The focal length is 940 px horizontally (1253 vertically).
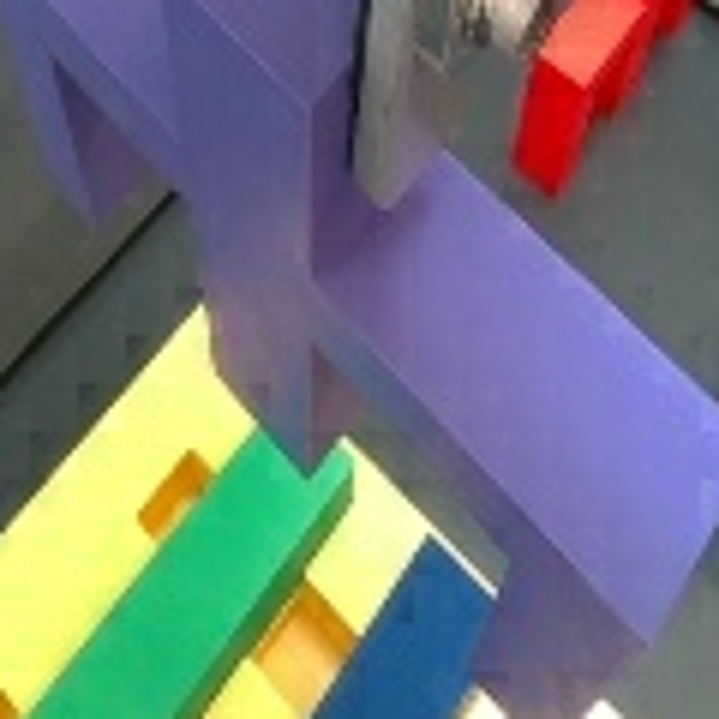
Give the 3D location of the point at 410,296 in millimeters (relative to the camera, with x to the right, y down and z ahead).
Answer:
(9, -8, 166)

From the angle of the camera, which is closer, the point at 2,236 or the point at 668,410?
the point at 668,410

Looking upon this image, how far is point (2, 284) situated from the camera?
45.1 cm

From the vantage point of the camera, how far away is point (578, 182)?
54.4cm

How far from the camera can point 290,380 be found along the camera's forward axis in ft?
0.66

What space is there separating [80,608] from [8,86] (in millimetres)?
203

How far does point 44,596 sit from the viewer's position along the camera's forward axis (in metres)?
0.36

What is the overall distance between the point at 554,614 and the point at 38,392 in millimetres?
354

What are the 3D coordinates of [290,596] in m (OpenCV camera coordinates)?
(-0.028, 0.070, 0.380)

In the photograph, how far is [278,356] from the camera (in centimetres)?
19.8

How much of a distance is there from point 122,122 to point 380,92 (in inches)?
3.03

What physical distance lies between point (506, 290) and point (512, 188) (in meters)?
0.38

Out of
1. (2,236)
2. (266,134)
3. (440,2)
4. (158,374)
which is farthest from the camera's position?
(2,236)

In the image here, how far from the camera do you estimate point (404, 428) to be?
6.72 inches

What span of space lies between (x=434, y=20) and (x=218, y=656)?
252 millimetres

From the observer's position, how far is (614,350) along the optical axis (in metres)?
0.16

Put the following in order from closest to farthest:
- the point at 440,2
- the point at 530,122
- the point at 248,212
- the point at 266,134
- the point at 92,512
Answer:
the point at 440,2, the point at 266,134, the point at 248,212, the point at 92,512, the point at 530,122

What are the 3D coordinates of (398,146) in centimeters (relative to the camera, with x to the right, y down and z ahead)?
(0.6, -2.4, 14.1)

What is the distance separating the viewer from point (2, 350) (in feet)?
1.49

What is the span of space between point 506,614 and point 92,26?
119mm

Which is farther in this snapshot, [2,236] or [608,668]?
[2,236]

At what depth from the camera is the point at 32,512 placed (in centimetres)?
37.9

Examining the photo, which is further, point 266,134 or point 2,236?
point 2,236
